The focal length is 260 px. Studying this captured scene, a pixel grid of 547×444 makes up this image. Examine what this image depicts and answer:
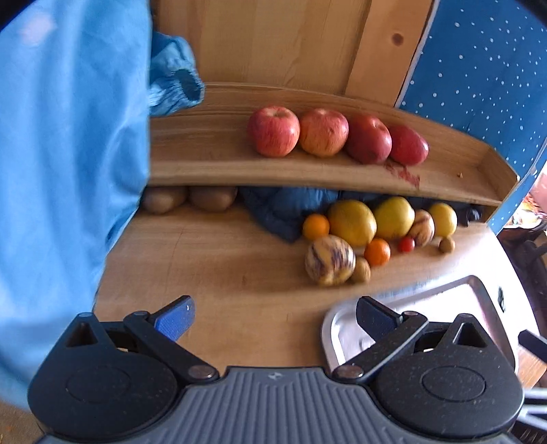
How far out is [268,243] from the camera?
29.9cm

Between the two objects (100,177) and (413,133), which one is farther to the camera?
(413,133)

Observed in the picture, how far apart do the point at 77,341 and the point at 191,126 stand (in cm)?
31.0

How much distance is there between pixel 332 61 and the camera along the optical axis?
0.276 meters

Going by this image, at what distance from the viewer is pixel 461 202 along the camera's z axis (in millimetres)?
368

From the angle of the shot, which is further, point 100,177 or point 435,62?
point 435,62

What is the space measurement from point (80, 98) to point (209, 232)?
21.1cm

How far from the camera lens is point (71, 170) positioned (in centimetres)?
15.3

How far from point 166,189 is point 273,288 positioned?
169 mm

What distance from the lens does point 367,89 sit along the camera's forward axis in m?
0.306

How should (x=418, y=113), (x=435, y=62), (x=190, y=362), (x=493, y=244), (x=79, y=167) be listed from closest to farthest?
(x=190, y=362)
(x=79, y=167)
(x=435, y=62)
(x=418, y=113)
(x=493, y=244)

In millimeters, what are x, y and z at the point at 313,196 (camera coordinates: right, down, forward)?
(45, -48, 298)

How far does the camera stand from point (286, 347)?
22.6 cm

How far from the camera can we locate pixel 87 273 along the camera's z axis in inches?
7.74

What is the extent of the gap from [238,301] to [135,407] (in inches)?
8.21

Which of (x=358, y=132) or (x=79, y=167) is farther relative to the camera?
(x=358, y=132)

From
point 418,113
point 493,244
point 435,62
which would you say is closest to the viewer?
point 435,62

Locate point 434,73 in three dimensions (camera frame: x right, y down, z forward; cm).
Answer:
(24.3, -25.0, 27.0)

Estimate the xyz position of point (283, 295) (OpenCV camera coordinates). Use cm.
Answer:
(0.9, 6.2, 26.0)

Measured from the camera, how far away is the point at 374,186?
303 millimetres

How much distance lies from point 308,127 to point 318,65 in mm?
104

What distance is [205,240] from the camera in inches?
11.27

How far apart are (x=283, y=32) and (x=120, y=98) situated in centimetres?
21.3
